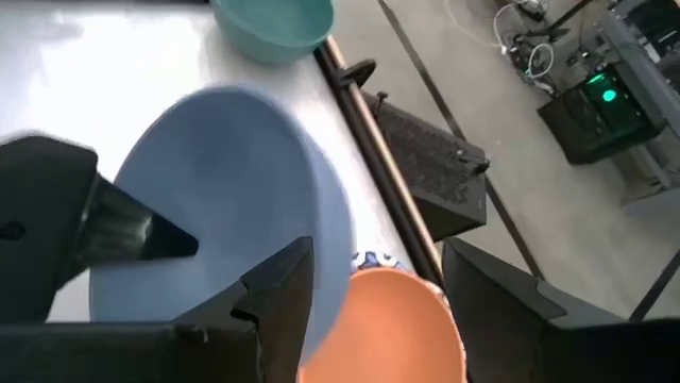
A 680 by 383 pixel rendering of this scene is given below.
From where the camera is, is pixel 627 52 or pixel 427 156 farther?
pixel 627 52

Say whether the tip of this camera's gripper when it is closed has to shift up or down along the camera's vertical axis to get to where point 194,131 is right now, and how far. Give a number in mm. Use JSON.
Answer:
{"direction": "up", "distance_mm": 53}

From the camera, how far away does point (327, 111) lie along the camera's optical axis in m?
0.445

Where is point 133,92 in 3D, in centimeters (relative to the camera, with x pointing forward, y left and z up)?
(33.9, 20.9, 10.1)

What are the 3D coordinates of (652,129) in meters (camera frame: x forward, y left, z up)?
(1.949, -1.771, 0.368)

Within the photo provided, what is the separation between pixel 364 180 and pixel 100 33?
0.321 meters

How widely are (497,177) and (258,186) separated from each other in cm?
182.0

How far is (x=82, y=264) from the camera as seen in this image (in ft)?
0.493

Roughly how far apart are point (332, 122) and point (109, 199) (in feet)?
1.018

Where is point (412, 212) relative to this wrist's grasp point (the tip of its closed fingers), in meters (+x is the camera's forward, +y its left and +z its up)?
(0.305, -0.072, -0.004)

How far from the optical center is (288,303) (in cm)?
7.7

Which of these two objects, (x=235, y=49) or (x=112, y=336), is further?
(x=235, y=49)

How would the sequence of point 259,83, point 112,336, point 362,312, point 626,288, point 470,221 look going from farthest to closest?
point 626,288 > point 470,221 > point 259,83 > point 362,312 > point 112,336

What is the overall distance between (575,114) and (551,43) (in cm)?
61.2

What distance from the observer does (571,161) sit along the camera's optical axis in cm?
219.4

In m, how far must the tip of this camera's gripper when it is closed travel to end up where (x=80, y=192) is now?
0.119

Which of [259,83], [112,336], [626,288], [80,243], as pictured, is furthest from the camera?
[626,288]

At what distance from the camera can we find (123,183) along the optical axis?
7.48 inches

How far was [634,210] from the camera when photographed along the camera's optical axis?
2.272 meters

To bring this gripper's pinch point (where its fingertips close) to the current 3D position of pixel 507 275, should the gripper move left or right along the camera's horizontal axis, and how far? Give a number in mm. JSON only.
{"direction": "right", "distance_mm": 26}

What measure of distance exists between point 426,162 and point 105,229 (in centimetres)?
76.6

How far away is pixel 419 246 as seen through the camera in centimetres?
40.6

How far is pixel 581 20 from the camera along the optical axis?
227.8cm

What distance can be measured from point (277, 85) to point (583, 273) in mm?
2007

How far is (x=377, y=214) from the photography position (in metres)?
0.414

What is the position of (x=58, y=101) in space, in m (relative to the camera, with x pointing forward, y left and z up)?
(0.305, 0.255, 0.082)

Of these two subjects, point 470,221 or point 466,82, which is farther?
point 466,82
